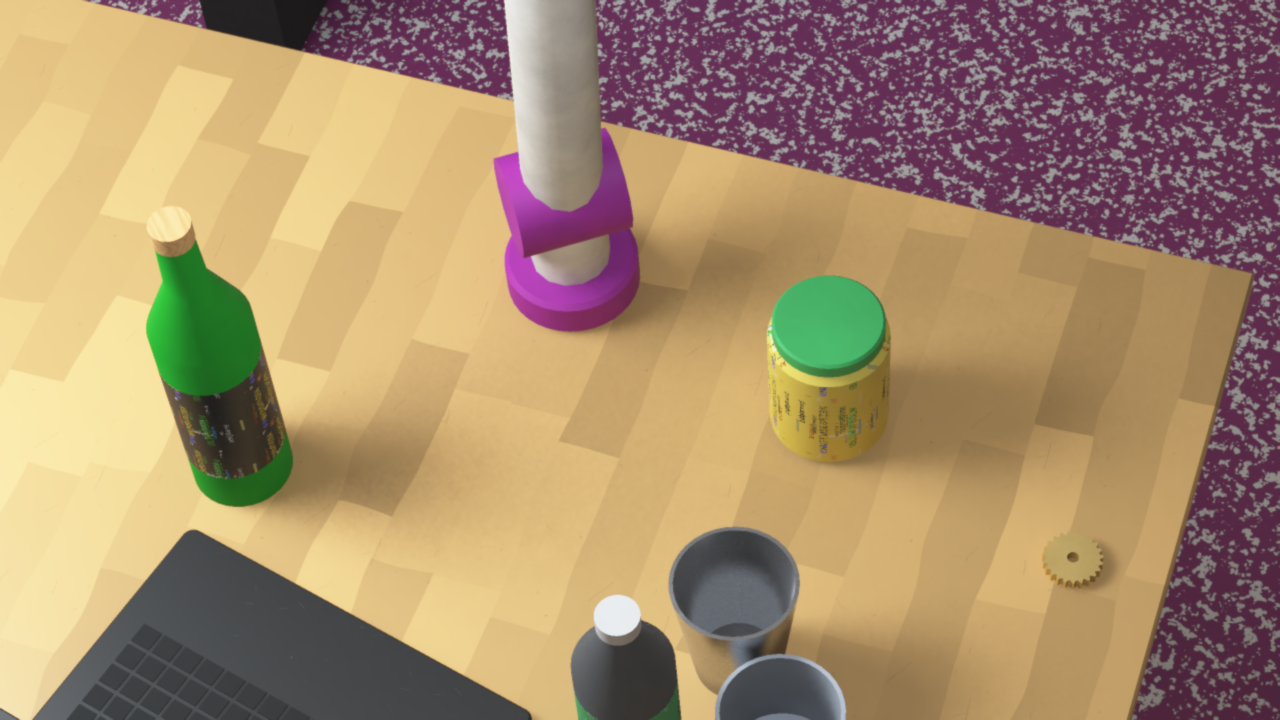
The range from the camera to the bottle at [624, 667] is 1.92 m.
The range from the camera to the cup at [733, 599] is 2.12 m.
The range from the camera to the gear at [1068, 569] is 2.14 m.
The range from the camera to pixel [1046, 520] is 2.18 m.
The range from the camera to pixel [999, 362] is 2.26 m.
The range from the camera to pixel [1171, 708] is 2.83 m.
